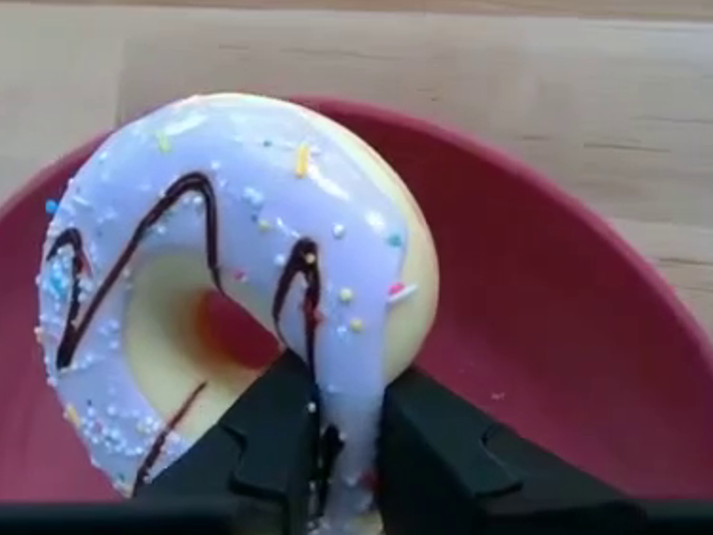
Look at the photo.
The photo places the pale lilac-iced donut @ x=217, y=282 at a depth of 96 millimeters.
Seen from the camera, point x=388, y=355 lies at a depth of 88 millimeters.
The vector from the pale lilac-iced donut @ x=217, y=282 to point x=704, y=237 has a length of 110 millimeters.
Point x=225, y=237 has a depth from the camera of 90 millimeters.
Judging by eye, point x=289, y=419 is 76 millimeters from the camera.
